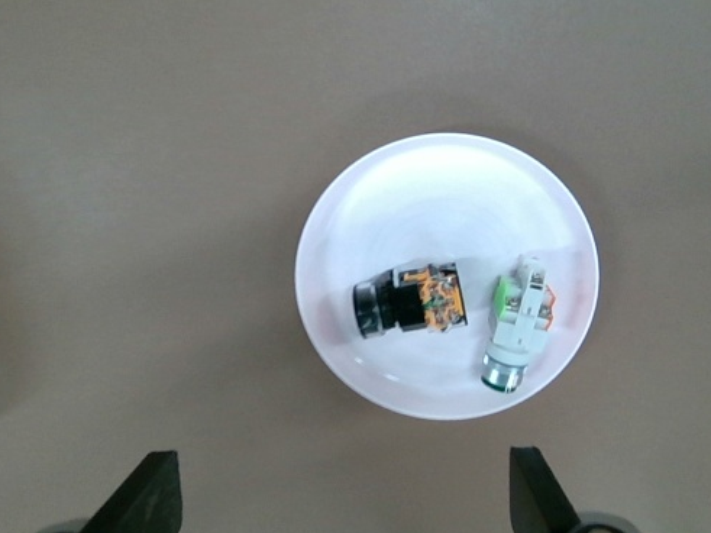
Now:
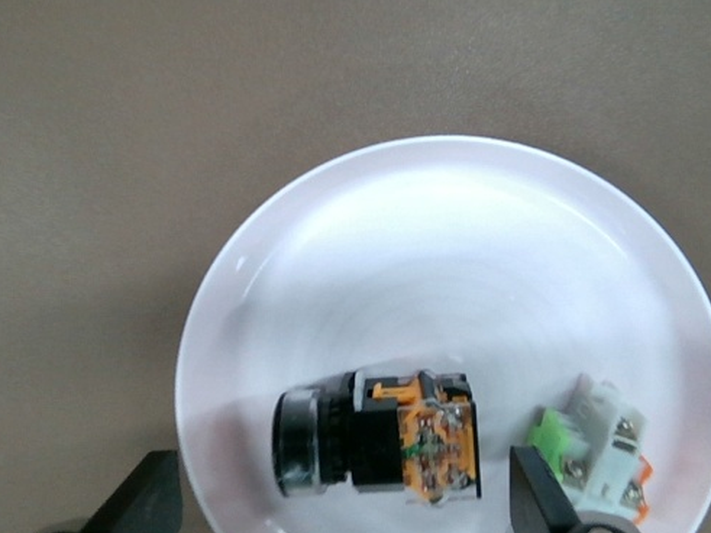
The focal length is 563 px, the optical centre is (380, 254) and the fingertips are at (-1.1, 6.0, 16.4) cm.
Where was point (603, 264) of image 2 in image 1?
[525, 191]
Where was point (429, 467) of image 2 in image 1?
[438, 312]
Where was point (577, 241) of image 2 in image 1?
[508, 180]
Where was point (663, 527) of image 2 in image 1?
[571, 332]
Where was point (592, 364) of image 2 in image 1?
[524, 247]
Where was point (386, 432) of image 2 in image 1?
[413, 297]
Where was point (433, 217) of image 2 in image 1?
[427, 177]
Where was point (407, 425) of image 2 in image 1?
[424, 291]
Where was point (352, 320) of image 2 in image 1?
[387, 240]
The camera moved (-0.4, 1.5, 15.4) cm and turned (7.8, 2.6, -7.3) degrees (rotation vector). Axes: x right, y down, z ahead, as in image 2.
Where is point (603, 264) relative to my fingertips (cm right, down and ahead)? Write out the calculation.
In image 1: (525, 191)
Lens distortion: small
Corrected for the turn = (525, 191) rotated by (-7.8, -2.6, 7.3) degrees = (499, 285)
Disparity in x = 499 - 603 = -104 px
Pixels from centre = 499 - 380 = 119 px
Depth = (focal length * move right - pixels from centre * move ahead) / disparity = (563 * (-0.4) - 119 * 15.4) / (-104) = (-225.2 - 1832.6) / (-104) = -2057.8 / (-104) = 19.8 cm
Right of the camera = (x - centre x) * depth / focal length = (603 - 380) * 19.8 / 563 = 7.8 cm
Down from the camera = (y - centre y) * depth / focal length = (264 - 254) * 19.8 / 563 = 0.4 cm
Offset = (right, down, depth) - fingertips = (7.8, 0.4, 19.8) - (-1.1, 6.0, 16.4) = (8.9, -5.6, 3.4) cm
Between the fingers? no
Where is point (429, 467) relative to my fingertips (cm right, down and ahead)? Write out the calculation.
In image 1: (438, 312)
Lens distortion: small
Corrected for the turn = (438, 312) rotated by (-7.8, -2.6, 7.3) degrees = (400, 396)
Disparity in y = 396 - 467 = -71 px
Pixels from centre = 396 - 254 = 142 px
Depth = (focal length * move down - pixels from centre * move ahead) / disparity = (563 * 1.5 - 142 * 15.4) / (-71) = (844.5 - 2186.8) / (-71) = -1342.3 / (-71) = 18.9 cm
Right of the camera = (x - centre x) * depth / focal length = (429 - 380) * 18.9 / 563 = 1.6 cm
Down from the camera = (y - centre y) * depth / focal length = (467 - 254) * 18.9 / 563 = 7.2 cm
Offset = (right, down, depth) - fingertips = (1.6, 7.2, 18.9) - (-1.1, 6.0, 16.4) = (2.7, 1.2, 2.5) cm
Between the fingers? no
